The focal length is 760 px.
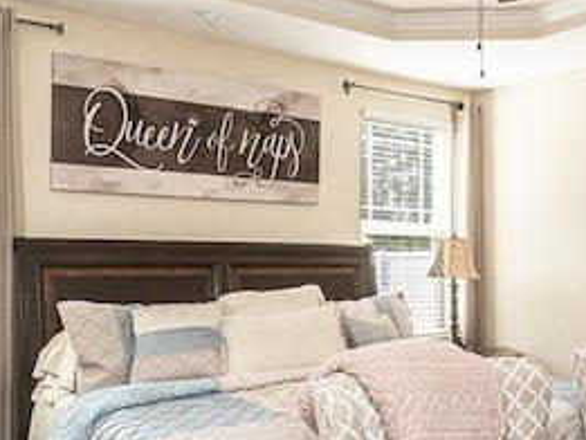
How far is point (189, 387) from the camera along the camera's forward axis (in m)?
3.34

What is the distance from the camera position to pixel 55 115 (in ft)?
14.3

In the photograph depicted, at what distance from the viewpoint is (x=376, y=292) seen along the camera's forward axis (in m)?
5.14

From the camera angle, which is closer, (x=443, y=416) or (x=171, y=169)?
(x=443, y=416)

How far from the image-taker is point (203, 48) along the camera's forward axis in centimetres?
480

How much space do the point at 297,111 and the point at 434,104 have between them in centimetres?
118

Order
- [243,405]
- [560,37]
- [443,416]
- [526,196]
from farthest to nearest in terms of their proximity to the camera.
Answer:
[526,196] > [560,37] > [243,405] > [443,416]

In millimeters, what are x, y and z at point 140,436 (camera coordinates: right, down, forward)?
(-497, 738, 2721)

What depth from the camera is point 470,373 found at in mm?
2192

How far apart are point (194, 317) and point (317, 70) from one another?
2.10m

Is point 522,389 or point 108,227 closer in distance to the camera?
point 522,389

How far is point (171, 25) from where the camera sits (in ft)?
15.1

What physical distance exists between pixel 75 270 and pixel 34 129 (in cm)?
76

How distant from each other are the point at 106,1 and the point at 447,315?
3.10 m

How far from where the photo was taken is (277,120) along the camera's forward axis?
4.99 m

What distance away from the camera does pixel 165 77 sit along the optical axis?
4.64 m

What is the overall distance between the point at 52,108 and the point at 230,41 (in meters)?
1.10

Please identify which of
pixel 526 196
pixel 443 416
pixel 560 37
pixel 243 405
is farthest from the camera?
pixel 526 196

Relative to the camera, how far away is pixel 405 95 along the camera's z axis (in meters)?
5.51

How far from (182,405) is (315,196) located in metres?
2.24

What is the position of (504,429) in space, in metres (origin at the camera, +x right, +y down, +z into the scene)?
(0.62, 0.62, 2.15)

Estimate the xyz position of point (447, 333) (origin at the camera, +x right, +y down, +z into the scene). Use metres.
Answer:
(1.16, 0.85, 5.59)

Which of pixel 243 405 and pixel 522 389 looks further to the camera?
pixel 243 405
